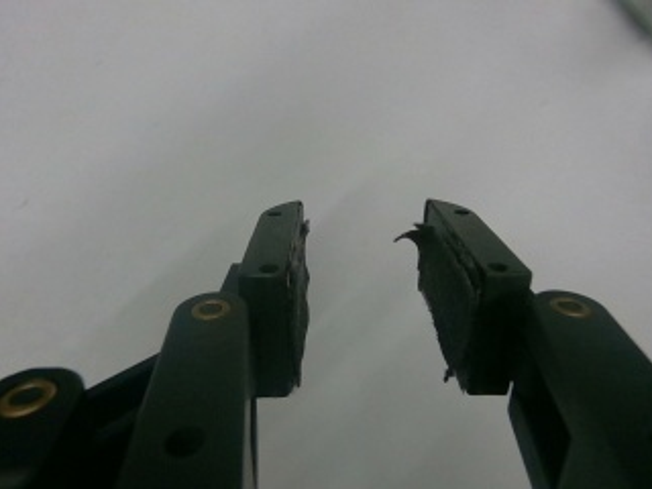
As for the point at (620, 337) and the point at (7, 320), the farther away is the point at (7, 320).
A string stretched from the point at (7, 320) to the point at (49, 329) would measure 0.6 inches.
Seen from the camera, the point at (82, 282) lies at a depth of 6.1 inches.
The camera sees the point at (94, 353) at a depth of 6.0 inches.
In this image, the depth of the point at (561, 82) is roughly 6.8 inches.
